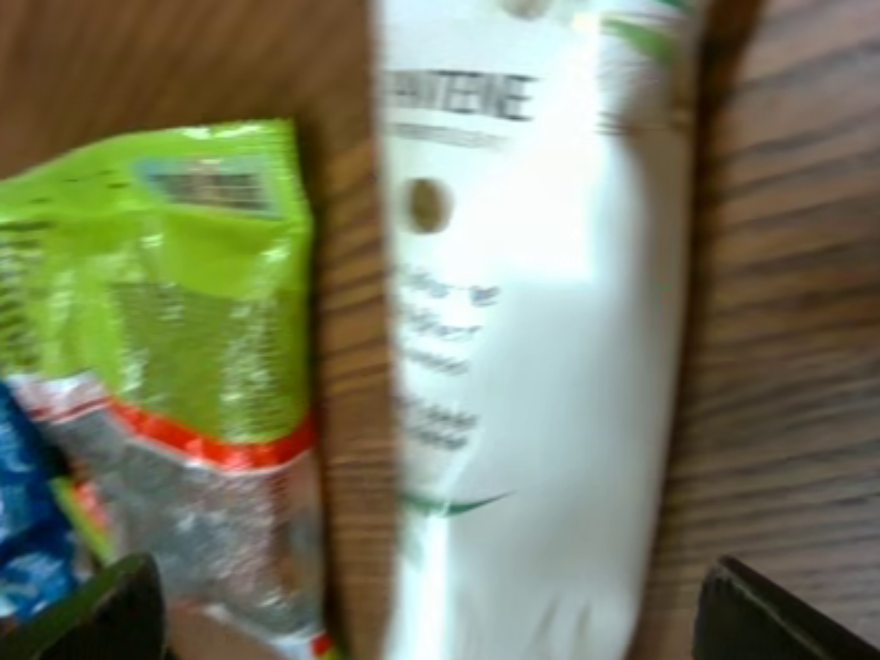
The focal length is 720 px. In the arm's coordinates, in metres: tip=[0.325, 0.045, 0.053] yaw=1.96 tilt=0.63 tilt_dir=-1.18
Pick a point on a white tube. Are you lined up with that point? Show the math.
White tube: at (533, 335)
Where the gripper would land, going straight down: (550, 467)
Gap right in the picture ~ -0.004 m
Gap up in the picture ~ 0.024 m
Picture right, in the arm's axes = (cos(yaw), sin(yaw)) = (cos(1.96), sin(1.96)) = (-0.379, 0.925)
Picture up, in the arm's axes = (-sin(yaw), cos(yaw)) = (-0.925, -0.379)
Move = gap right * picture right + gap up * picture up = -0.004 * (-0.379, 0.925) + 0.024 * (-0.925, -0.379) = (-0.021, -0.013) m
Goal = tip + move = (0.325, 0.045) + (-0.021, -0.013) = (0.304, 0.032) m
Distance to move = sqrt((-0.021)**2 + (-0.013)**2) = 0.025 m
Lined up (within 0.02 m)? 0.025 >= 0.02, so no
